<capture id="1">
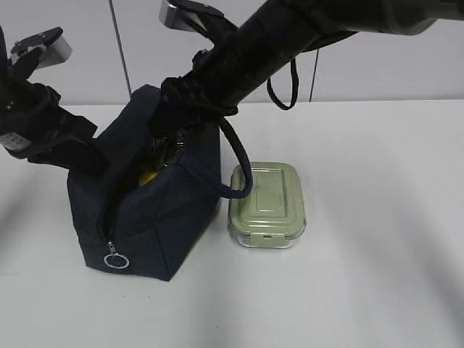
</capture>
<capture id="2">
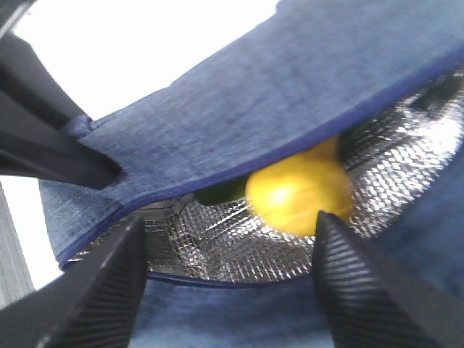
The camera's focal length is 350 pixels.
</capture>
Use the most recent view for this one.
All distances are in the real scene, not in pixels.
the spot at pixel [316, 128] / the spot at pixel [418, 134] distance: 18.5 cm
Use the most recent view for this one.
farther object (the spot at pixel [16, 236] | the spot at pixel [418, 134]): The spot at pixel [16, 236]
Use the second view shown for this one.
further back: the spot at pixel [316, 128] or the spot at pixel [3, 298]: The spot at pixel [3, 298]
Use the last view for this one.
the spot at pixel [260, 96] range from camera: 13.5 cm
